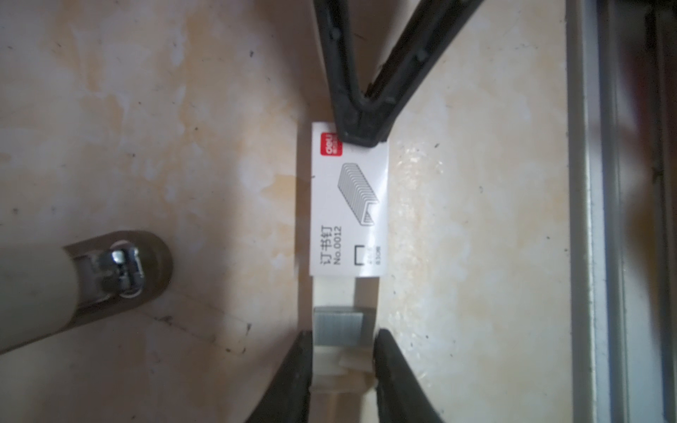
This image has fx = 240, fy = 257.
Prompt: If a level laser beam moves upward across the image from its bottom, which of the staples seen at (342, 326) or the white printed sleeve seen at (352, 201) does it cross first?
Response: the staples

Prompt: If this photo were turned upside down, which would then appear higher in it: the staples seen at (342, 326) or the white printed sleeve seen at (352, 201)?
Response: the staples

